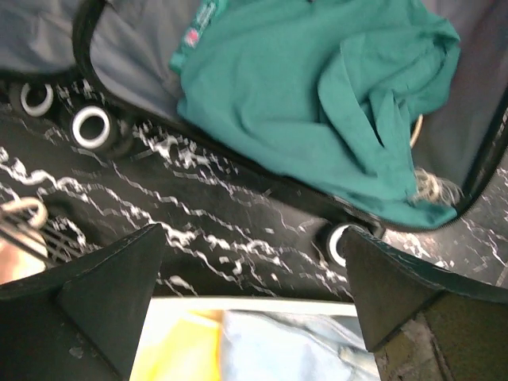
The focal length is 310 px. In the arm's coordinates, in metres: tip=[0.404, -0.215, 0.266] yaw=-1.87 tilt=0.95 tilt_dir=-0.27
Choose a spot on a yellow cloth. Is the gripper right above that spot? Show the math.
Yellow cloth: at (186, 356)
Spot straight below the gripper: (259, 225)
Offset right in the picture: about -0.083 m
Offset up in the picture: about -0.151 m
Picture right, in the arm's axes = (cos(yaw), sin(yaw)) = (cos(-1.87), sin(-1.87)) = (-0.295, -0.956)
Picture up, in the arm's axes = (-sin(yaw), cos(yaw)) = (0.956, -0.295)
Move = offset right * picture right + offset up * picture up = -0.083 * (-0.295, -0.956) + (-0.151) * (0.956, -0.295) = (-0.120, 0.124) m
Target = tip + move = (0.404, -0.215) + (-0.120, 0.124) = (0.284, -0.091) m
Distance to move = sqrt((-0.120)^2 + 0.124^2) = 0.173 m
Lined up (within 0.02 m)? 0.173 >= 0.02, so no
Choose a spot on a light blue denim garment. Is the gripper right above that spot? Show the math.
Light blue denim garment: at (267, 347)
Spot straight below the gripper: (259, 225)
Offset right in the picture: about 0.010 m
Offset up in the picture: about -0.128 m
Picture right, in the arm's axes = (cos(yaw), sin(yaw)) = (cos(-1.87), sin(-1.87)) = (-0.295, -0.956)
Picture up, in the arm's axes = (-sin(yaw), cos(yaw)) = (0.956, -0.295)
Move = offset right * picture right + offset up * picture up = 0.010 * (-0.295, -0.956) + (-0.128) * (0.956, -0.295) = (-0.125, 0.028) m
Target = tip + move = (0.404, -0.215) + (-0.125, 0.028) = (0.279, -0.187) m
Distance to move = sqrt((-0.125)^2 + 0.028^2) = 0.128 m
Lined up (within 0.02 m)? 0.128 >= 0.02, so no
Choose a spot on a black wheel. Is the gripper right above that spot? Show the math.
Black wheel: at (34, 101)
Spot straight below the gripper: (259, 225)
Offset right in the picture: about -0.280 m
Offset up in the picture: about 0.150 m
Picture right, in the arm's axes = (cos(yaw), sin(yaw)) = (cos(-1.87), sin(-1.87)) = (-0.295, -0.956)
Picture up, in the arm's axes = (-sin(yaw), cos(yaw)) = (0.956, -0.295)
Move = offset right * picture right + offset up * picture up = -0.280 * (-0.295, -0.956) + 0.150 * (0.956, -0.295) = (0.226, 0.223) m
Target = tip + move = (0.404, -0.215) + (0.226, 0.223) = (0.630, 0.008) m
Distance to move = sqrt(0.226^2 + 0.223^2) = 0.317 m
Lined up (within 0.02 m)? 0.317 >= 0.02, so no
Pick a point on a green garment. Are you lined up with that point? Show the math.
Green garment: at (314, 89)
Spot straight below the gripper: (259, 225)
Offset right in the picture: about 0.051 m
Offset up in the picture: about 0.127 m
Picture right, in the arm's axes = (cos(yaw), sin(yaw)) = (cos(-1.87), sin(-1.87)) = (-0.295, -0.956)
Picture up, in the arm's axes = (-sin(yaw), cos(yaw)) = (0.956, -0.295)
Move = offset right * picture right + offset up * picture up = 0.051 * (-0.295, -0.956) + 0.127 * (0.956, -0.295) = (0.106, -0.086) m
Target = tip + move = (0.404, -0.215) + (0.106, -0.086) = (0.510, -0.301) m
Distance to move = sqrt(0.106^2 + (-0.086)^2) = 0.136 m
Lined up (within 0.02 m)? 0.136 >= 0.02, so no
